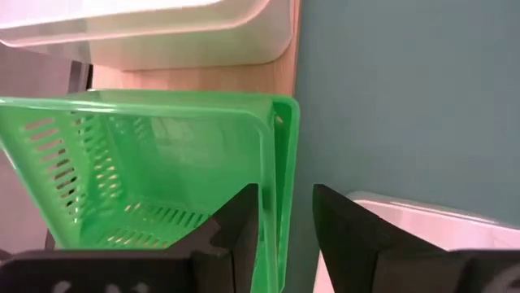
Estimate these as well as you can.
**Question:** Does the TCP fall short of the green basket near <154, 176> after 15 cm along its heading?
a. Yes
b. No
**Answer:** b.

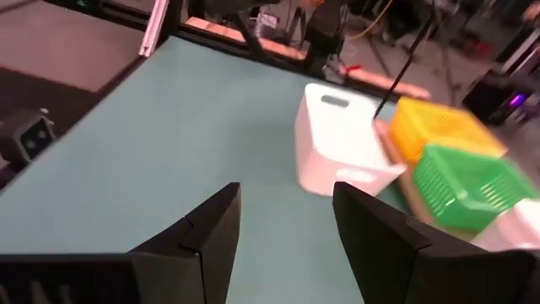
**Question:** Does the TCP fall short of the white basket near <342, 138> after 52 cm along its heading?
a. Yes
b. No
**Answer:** b.

